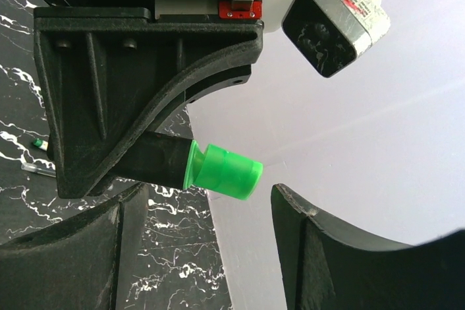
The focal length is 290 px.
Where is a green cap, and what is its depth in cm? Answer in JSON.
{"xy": [221, 171], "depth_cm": 14.4}
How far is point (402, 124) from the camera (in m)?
0.65
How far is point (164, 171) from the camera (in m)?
0.14
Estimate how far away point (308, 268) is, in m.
0.09
